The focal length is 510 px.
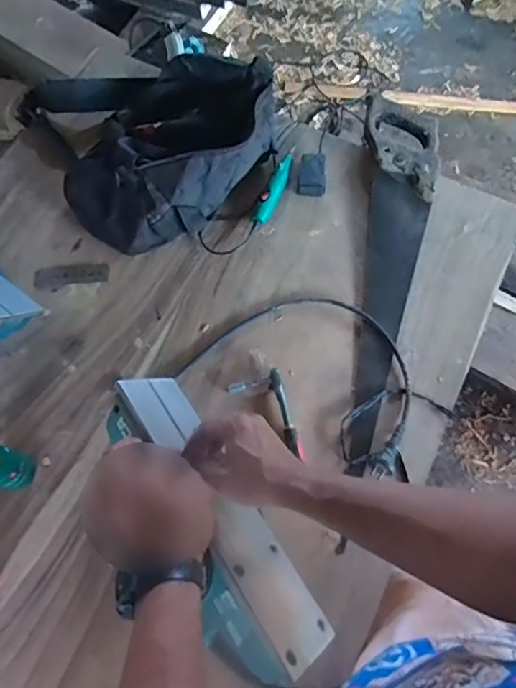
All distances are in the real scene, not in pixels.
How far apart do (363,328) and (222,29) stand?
1.775m

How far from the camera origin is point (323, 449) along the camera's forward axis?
0.676 metres

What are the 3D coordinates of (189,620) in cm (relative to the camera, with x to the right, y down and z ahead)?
(-5.4, 22.0, 40.1)

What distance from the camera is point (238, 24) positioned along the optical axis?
2.016 m

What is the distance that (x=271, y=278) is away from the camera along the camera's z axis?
77.4 cm

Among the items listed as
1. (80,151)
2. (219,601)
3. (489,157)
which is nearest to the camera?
(219,601)

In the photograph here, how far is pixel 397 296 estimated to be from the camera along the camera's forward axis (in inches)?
29.73

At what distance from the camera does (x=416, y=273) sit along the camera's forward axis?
77.3 centimetres

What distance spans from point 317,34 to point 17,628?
215.1cm

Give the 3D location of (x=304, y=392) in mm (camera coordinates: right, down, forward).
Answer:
(65, 68, 712)

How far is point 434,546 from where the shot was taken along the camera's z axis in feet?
1.388

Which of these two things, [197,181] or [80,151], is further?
[80,151]

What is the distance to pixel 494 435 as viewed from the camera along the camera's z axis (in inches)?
56.56

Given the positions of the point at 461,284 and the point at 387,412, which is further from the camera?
the point at 461,284

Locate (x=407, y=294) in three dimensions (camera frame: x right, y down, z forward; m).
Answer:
(0.225, -0.075, 0.760)

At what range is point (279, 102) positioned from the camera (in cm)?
187.8

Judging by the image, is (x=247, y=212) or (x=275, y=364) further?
(x=247, y=212)

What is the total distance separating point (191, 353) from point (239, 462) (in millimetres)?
275

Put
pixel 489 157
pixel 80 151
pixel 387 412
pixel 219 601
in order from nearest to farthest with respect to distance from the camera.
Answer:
pixel 219 601
pixel 387 412
pixel 80 151
pixel 489 157

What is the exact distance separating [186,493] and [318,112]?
1.709 meters

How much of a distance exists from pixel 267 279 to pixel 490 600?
19.96 inches

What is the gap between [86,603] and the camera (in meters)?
0.625

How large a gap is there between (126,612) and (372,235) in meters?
0.615
